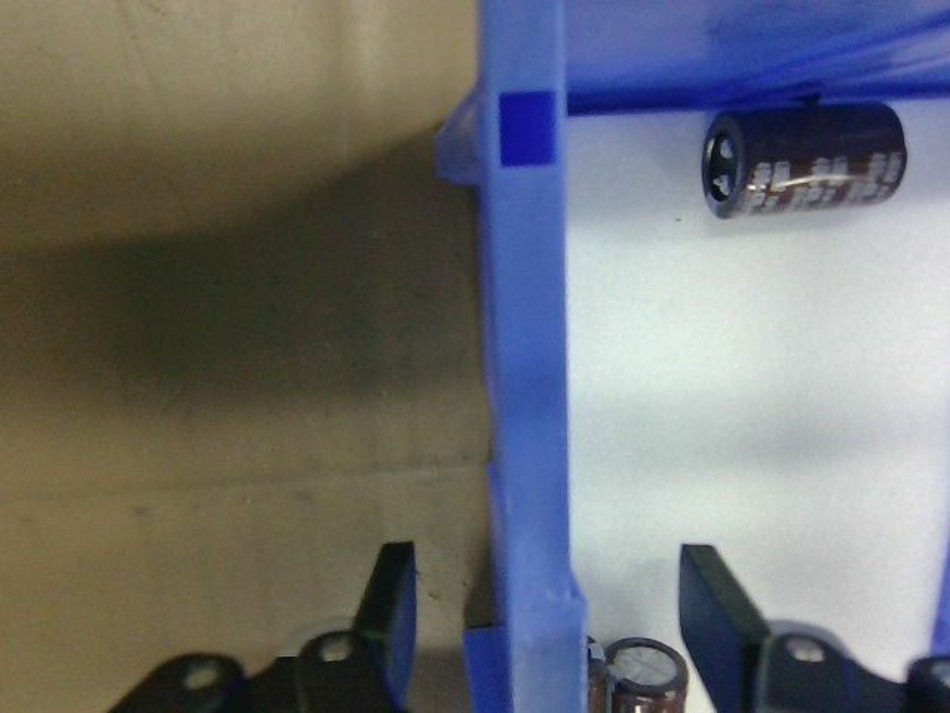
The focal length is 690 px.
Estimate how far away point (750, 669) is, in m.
0.108
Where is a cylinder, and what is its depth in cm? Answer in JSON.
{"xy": [836, 155], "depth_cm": 19.5}
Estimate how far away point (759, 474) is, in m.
0.252
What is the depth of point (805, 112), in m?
0.198
